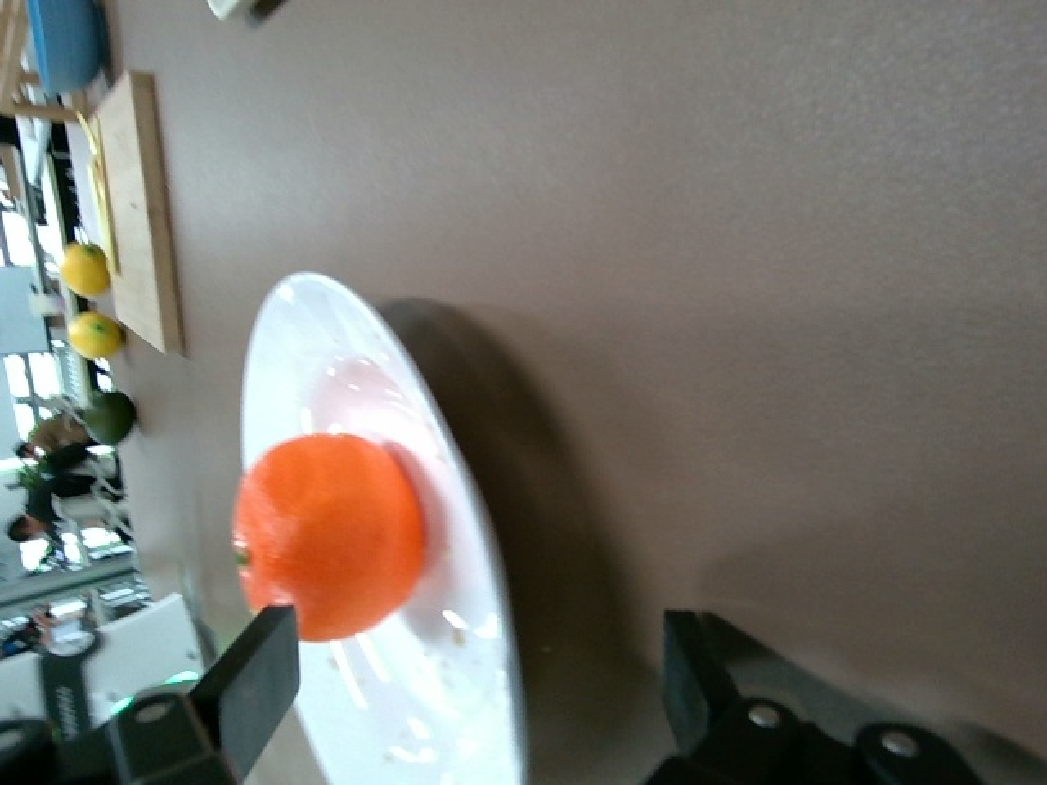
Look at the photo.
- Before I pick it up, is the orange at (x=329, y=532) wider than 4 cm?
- Yes
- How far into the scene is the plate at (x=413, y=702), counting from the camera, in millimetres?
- 254 mm
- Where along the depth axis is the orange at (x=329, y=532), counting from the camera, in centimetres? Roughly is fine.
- 20 cm
